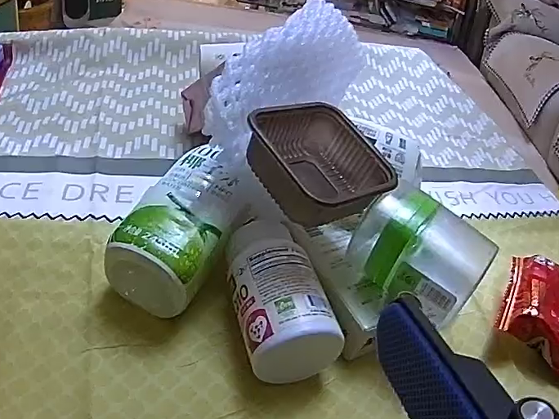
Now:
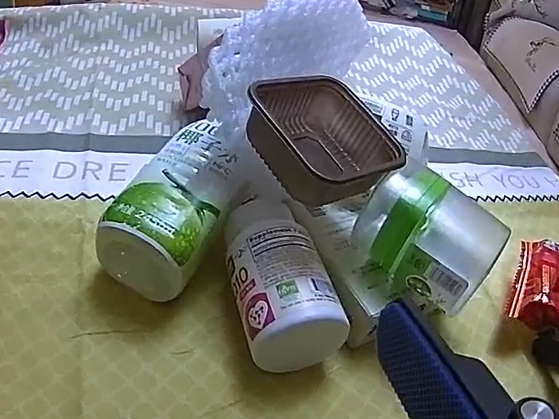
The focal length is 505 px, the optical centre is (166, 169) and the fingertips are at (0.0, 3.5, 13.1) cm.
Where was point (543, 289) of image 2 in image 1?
[532, 303]
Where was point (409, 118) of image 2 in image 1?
[403, 140]
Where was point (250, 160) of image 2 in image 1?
[250, 184]
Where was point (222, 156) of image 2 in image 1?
[224, 180]
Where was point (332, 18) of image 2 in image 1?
[328, 46]
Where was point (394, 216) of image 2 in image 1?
[386, 236]
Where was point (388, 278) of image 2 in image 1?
[382, 293]
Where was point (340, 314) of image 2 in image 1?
[335, 328]
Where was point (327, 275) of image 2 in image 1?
[323, 292]
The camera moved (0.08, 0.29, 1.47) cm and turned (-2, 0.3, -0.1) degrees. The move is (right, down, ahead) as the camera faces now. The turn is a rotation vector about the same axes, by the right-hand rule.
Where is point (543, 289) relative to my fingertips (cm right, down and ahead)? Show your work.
Match in image 1: (532, 303)
Lens distortion: too large to triangulate
Depth ≈ 22.3 cm
Right of the camera ≈ 21.6 cm
Down from the camera ≈ 6.9 cm
From the fingertips = (right, down, depth) − fingertips = (21.6, 6.9, 22.3) − (0.0, 3.5, 13.1) = (21.6, 3.4, 9.2) cm
Between the fingers? no
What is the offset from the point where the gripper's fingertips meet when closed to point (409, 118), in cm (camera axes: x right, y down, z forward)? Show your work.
Match in image 1: (403, 140)
Lens distortion: too large to triangulate
Depth ≈ 27.6 cm
Right of the camera ≈ 14.6 cm
Down from the camera ≈ -3.1 cm
From the fingertips = (right, down, depth) − fingertips = (14.6, -3.1, 27.6) − (0.0, 3.5, 13.1) = (14.6, -6.6, 14.5) cm
Between the fingers? no
